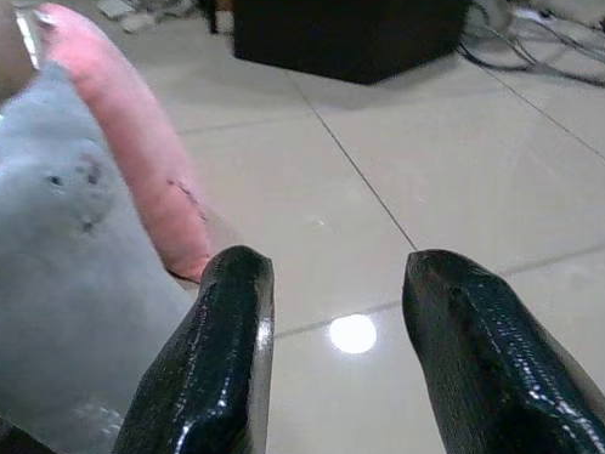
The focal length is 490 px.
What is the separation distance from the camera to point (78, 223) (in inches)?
15.18

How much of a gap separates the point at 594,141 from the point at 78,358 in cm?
105.9

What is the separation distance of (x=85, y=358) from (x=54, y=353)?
30 mm

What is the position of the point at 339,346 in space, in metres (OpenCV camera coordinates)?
(0.050, 0.164, 0.673)

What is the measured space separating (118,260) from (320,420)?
31.8 cm

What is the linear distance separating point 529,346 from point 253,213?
0.790 meters

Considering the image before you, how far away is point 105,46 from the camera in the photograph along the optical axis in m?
0.568

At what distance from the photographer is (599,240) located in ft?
2.755

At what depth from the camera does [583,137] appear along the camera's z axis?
3.414 feet

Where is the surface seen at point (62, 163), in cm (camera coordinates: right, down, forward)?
(-18.7, -4.9, 38.3)

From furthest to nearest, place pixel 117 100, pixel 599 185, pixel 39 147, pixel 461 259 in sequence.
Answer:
1. pixel 599 185
2. pixel 117 100
3. pixel 39 147
4. pixel 461 259

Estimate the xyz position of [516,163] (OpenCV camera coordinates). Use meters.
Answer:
(0.421, -0.125, 0.968)

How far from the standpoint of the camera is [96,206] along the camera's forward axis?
40.6cm

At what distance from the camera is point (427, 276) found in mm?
87

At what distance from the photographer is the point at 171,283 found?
1.712 feet

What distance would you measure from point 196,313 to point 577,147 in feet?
3.677

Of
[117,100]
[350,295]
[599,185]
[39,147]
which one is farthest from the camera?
[599,185]

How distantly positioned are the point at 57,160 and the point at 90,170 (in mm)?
31

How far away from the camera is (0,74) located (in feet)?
1.582

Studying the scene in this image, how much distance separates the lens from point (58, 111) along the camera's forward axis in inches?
16.14

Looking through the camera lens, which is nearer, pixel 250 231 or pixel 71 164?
pixel 71 164

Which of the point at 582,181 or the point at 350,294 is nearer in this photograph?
the point at 350,294

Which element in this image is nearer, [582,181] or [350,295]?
[350,295]
